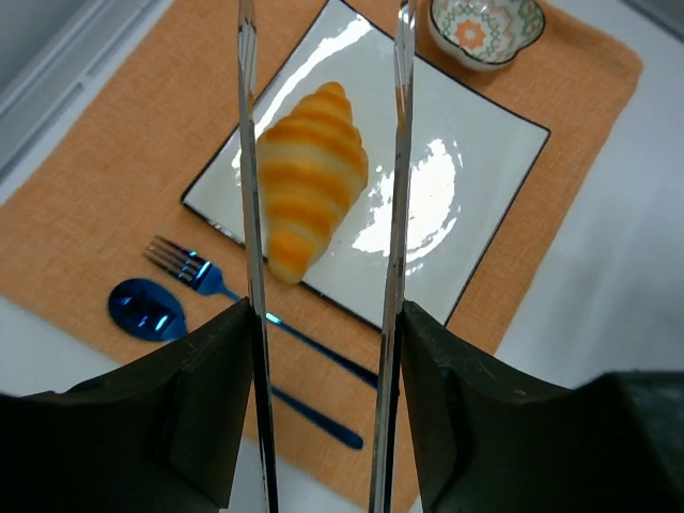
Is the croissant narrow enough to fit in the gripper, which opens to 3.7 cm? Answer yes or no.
no

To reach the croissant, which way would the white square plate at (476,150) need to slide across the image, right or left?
left

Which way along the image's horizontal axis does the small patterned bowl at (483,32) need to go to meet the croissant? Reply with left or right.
left

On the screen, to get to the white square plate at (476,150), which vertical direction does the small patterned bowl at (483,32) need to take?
down

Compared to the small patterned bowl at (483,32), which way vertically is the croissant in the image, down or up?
down

